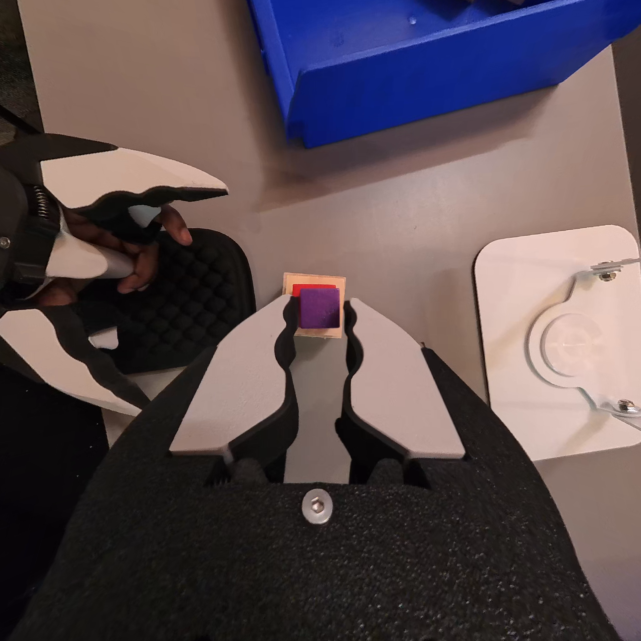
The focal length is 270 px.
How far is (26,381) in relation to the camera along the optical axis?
0.256m

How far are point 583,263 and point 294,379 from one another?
0.312 meters

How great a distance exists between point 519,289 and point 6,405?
504 millimetres

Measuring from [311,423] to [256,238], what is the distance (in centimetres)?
19.2

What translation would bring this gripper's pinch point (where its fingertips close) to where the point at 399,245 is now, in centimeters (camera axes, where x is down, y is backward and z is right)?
(-6.5, -12.5, 7.8)

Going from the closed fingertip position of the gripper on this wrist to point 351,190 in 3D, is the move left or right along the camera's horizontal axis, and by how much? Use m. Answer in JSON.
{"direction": "right", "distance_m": 0.031}

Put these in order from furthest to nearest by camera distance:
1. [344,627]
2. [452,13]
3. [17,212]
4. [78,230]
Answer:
1. [452,13]
2. [78,230]
3. [17,212]
4. [344,627]

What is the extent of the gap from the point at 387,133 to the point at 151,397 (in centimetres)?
34.9

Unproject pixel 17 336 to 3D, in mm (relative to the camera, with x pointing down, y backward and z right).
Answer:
(8, -144, -162)

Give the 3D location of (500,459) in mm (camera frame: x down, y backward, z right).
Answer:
(32, -61, 41)

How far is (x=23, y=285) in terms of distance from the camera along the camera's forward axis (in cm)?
15.3

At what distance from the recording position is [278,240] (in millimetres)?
265

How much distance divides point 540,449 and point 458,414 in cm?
29.6

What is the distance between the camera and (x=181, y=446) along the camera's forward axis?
0.063 meters

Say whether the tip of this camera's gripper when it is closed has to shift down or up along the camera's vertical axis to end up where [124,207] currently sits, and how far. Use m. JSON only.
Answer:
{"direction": "up", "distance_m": 0.055}

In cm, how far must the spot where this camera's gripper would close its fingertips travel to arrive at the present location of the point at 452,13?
33.8

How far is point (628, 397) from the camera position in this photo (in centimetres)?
27.4

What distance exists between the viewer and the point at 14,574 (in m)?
0.248

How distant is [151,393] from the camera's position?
0.265 m

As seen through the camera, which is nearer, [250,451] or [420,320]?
[250,451]

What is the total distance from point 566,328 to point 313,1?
39.8cm

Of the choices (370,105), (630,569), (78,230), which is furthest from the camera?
(630,569)

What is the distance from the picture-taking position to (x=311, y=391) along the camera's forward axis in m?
0.270

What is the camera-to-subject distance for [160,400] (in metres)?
0.074

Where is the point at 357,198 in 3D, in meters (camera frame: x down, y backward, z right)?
(-0.121, -0.266, 0.036)

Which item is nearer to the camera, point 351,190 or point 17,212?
point 17,212

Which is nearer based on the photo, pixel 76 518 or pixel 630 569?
pixel 76 518
